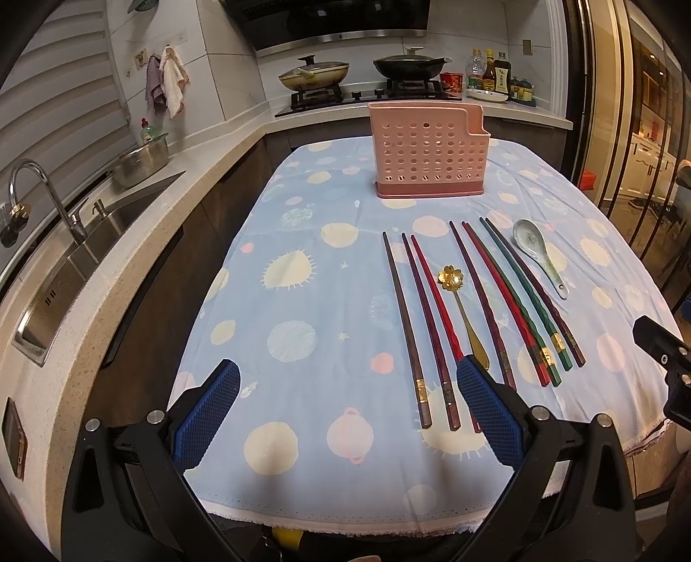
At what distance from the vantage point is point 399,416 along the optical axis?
0.19m

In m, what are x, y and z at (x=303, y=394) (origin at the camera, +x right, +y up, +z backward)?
(-0.036, -0.097, -0.210)

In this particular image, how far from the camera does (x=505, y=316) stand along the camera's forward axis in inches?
8.93

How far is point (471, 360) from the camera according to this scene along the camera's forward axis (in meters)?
0.10

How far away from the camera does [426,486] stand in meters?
0.14

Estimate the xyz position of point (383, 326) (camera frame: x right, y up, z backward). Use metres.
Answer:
(0.034, -0.042, -0.244)

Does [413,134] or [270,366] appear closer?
[270,366]

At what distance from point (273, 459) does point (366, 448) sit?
7.6 centimetres

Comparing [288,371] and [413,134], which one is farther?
[413,134]

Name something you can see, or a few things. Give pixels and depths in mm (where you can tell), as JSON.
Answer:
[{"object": "sink", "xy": [74, 259]}, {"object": "blue dotted cloth", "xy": [302, 302], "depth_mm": 275}, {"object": "white ceramic spoon", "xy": [538, 253], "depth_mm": 271}, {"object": "pink perforated utensil holder", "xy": [429, 152], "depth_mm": 338}, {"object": "gold flower-headed spoon", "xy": [462, 311], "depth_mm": 240}]

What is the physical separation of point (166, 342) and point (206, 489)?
28.8 centimetres

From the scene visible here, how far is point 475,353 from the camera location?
0.684ft

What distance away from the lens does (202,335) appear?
26.4 cm

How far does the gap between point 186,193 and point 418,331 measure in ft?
1.51

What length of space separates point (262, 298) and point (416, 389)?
0.19 metres

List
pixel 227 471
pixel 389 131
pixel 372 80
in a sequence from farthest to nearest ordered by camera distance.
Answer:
pixel 372 80 > pixel 389 131 > pixel 227 471

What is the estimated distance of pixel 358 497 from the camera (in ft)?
0.48

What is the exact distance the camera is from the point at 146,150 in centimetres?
61.6
